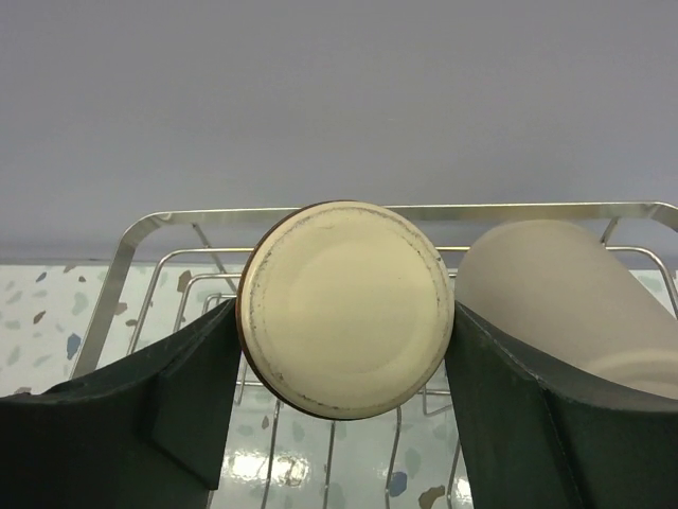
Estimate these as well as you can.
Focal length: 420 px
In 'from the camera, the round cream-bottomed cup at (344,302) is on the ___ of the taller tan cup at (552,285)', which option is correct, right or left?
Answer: Left.
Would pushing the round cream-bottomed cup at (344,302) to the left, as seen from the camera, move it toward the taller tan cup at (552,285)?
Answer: No.
